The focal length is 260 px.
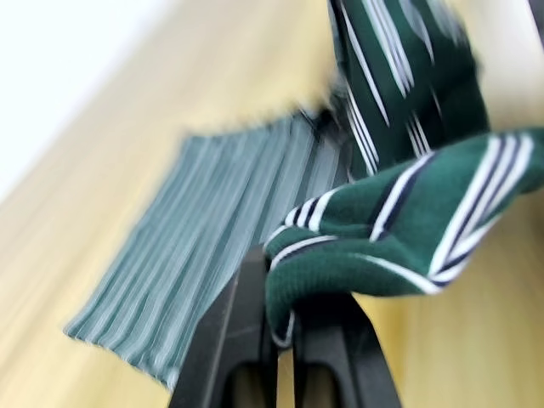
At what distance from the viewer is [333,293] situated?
6.0 centimetres

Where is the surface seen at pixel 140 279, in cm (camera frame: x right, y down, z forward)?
(-13.9, 6.0, 26.6)

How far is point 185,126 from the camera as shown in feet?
1.37

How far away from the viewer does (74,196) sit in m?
0.43

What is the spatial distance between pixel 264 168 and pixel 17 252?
0.43 meters

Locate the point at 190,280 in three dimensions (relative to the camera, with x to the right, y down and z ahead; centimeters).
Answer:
(-8.0, 5.5, 24.0)

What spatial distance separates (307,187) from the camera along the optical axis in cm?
24.5

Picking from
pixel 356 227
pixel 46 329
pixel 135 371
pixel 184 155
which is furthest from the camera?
pixel 184 155

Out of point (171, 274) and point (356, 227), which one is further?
point (171, 274)

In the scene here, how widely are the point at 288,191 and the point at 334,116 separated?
98 millimetres

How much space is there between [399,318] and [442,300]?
28 millimetres

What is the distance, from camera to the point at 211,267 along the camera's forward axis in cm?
24.0

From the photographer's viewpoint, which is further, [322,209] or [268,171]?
[268,171]

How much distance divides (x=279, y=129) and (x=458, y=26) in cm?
19.3

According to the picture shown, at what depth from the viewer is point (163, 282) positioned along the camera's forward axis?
251mm

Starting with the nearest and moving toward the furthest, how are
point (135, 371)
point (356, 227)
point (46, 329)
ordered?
point (356, 227) → point (135, 371) → point (46, 329)

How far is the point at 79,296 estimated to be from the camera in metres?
0.29

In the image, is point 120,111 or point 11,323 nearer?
point 11,323

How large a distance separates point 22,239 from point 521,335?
2.053 ft

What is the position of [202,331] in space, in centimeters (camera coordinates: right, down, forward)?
(-1.7, 2.5, 5.9)

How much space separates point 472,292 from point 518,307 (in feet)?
0.07

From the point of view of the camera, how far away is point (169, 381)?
7.75 inches

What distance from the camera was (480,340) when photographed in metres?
0.14
